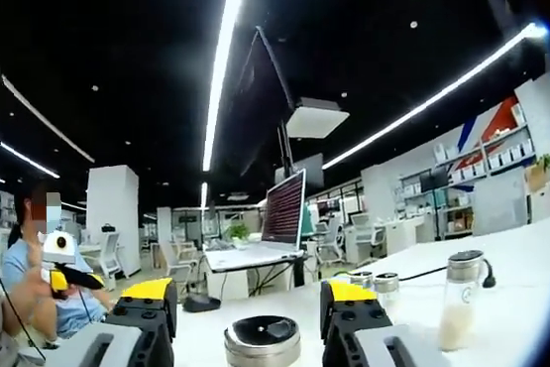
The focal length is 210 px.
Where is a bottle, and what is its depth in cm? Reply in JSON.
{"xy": [262, 342], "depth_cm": 10.5}
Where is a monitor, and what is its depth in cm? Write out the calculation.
Position in the image: (285, 197)
Endpoints: (280, 242), (289, 178)
Apparent span = sqrt((289 - 280)**2 + (242 - 178)**2) = 65 px
Physical span ~ 22.2 cm
Depth = focal length * physical span / apparent span = 210 * 22.2 / 65 = 71.7 cm
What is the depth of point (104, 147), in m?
3.486
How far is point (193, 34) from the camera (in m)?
1.743
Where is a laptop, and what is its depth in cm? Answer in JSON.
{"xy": [278, 245], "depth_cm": 68.6}
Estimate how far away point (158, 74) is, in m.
2.212
